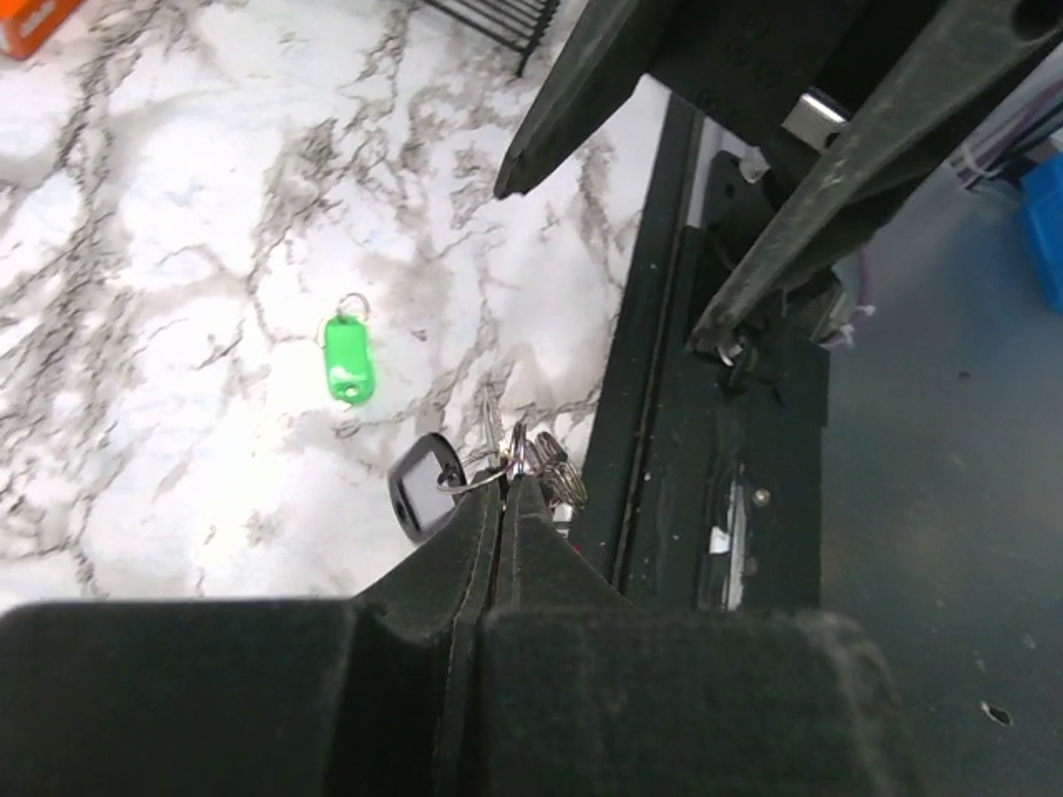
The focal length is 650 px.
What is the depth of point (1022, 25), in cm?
11.5
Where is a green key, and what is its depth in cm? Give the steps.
Pixel: (349, 366)
Edges: (326, 362), (369, 356)
Size in pixels = sqrt((369 - 326)^2 + (362 - 356)^2) = 43 px
True size: about 2.1 cm
Depth = focal length * true size / size in pixels = 650 * 2.1 / 43 = 31.7 cm
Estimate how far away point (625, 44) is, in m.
0.135
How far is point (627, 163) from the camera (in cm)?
47.8
